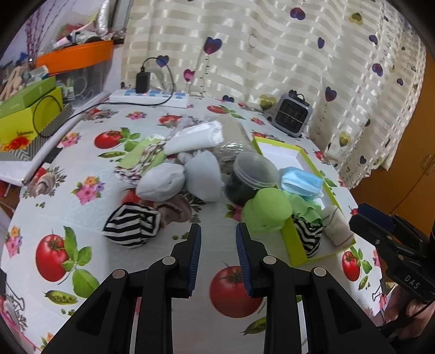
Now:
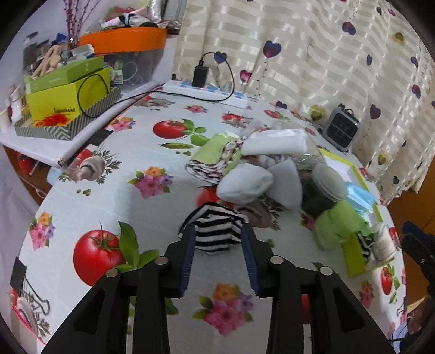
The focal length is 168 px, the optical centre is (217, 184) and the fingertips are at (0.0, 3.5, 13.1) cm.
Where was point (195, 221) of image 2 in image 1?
[113, 219]
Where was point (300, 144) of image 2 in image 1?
[209, 136]
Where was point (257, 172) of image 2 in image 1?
[168, 170]
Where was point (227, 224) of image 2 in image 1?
[136, 220]
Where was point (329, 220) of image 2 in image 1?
[252, 210]
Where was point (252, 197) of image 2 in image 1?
[166, 193]
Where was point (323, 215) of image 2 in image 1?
[246, 205]
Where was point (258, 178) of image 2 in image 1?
[168, 176]
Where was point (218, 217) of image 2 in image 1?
[129, 214]
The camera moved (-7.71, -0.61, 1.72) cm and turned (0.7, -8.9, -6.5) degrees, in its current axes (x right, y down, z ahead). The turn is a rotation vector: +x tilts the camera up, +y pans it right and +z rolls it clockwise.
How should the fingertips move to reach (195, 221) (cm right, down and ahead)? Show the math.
Match in image 1: (113, 219)
Lens distortion: too large to triangulate
Depth by eye ≈ 16.7 cm
Right of the camera = (x − centre x) × depth ÷ focal length = (195 − 217) × 16.7 ÷ 168 = -2.2 cm
Down from the camera = (y − centre y) × depth ÷ focal length = (221 − 184) × 16.7 ÷ 168 = 3.7 cm
From the fingertips = (right, down, depth) − fingertips = (-2.2, 3.7, 16.7) − (0.0, 3.5, 13.1) = (-2.2, 0.2, 3.6) cm
Is that point where the fingertips would close? no
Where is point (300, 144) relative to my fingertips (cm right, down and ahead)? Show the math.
Match in image 1: (209, 136)
Lens distortion: too large to triangulate
Depth by eye ≈ 20.0 cm
Right of the camera ≈ 11.1 cm
Down from the camera ≈ -5.4 cm
From the fingertips = (right, down, depth) − fingertips = (11.1, -5.4, 20.0) − (0.0, 3.5, 13.1) = (11.1, -8.9, 6.9) cm
Is that point where the fingertips would close? no
